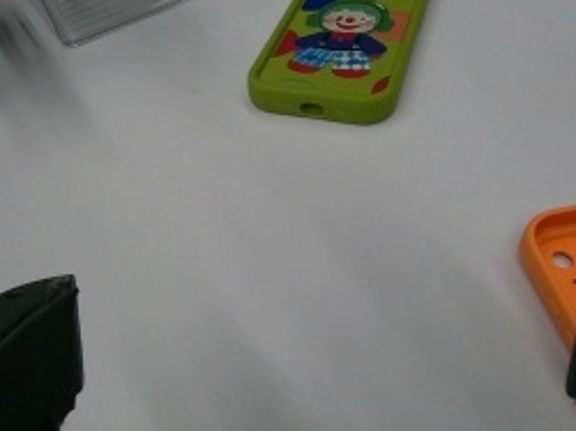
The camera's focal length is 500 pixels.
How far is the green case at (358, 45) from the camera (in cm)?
26.8
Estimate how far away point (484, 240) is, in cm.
19.3
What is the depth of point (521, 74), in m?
0.25
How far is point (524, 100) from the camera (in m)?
0.24
